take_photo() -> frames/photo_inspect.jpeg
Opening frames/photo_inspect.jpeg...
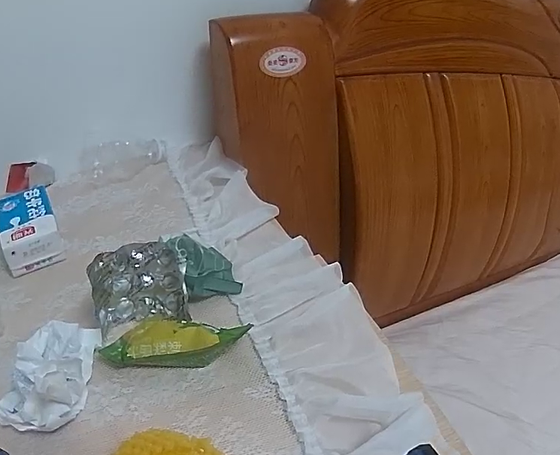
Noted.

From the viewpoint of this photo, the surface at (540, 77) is 747 mm away.
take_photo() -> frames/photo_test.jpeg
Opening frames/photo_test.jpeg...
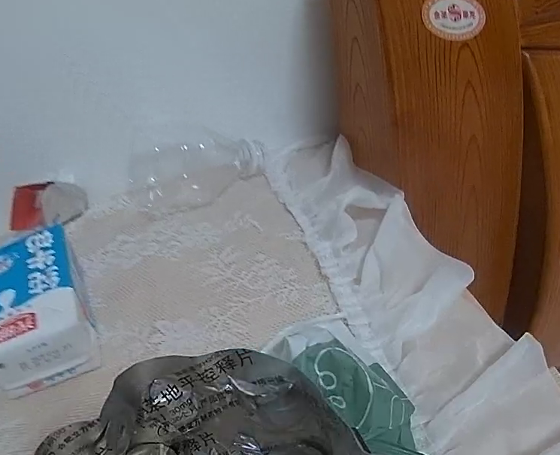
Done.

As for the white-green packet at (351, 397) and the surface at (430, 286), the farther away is the surface at (430, 286).
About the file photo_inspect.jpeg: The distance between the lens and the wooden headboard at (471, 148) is 694 mm.
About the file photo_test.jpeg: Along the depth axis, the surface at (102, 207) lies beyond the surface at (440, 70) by 71 mm.
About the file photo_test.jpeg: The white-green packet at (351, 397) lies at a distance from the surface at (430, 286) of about 116 mm.
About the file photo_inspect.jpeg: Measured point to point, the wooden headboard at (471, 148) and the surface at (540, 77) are 256 mm apart.
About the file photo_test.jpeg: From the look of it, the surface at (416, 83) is 311 mm from the camera.
